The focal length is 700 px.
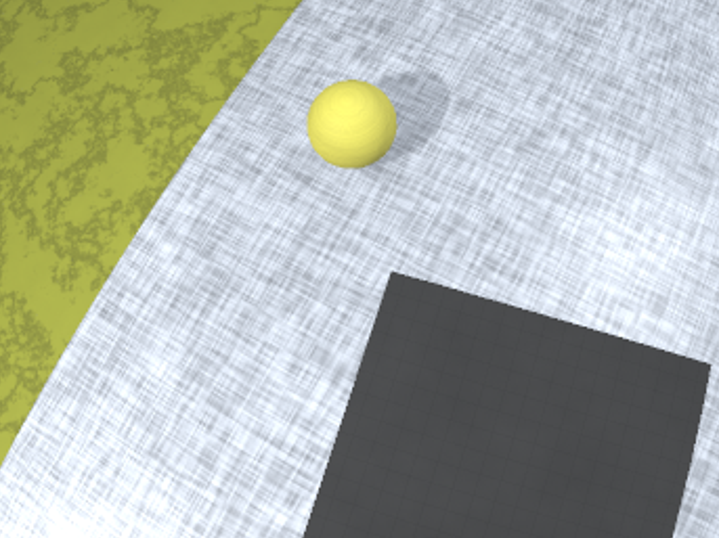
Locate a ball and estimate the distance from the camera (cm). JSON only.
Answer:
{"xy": [351, 124], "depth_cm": 47.6}

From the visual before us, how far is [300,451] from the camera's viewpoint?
1.526 ft

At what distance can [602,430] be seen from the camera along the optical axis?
45.0 centimetres

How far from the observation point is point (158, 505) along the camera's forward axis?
460mm

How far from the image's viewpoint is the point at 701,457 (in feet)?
1.431

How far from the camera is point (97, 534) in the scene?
456 millimetres

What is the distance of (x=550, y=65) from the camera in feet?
1.812

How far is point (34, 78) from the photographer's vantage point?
1441mm
